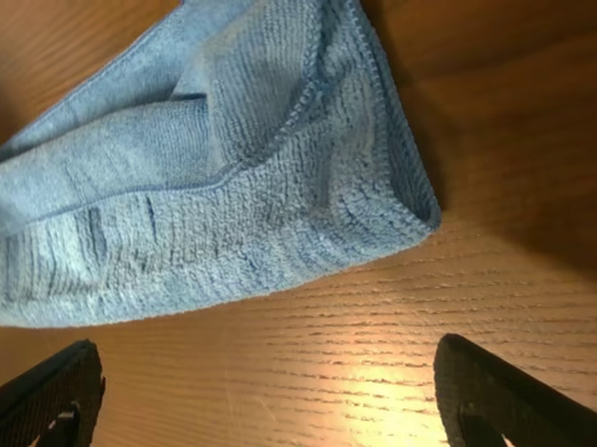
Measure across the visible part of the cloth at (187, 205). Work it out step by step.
Physical size ~ 12.9 cm
Opposite edges: (133, 45), (220, 302)
Size in the image = sqrt((220 - 133)**2 + (302 - 45)**2) = 271 px
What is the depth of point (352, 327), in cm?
15.2
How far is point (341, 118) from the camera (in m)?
0.14
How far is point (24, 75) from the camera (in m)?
0.27
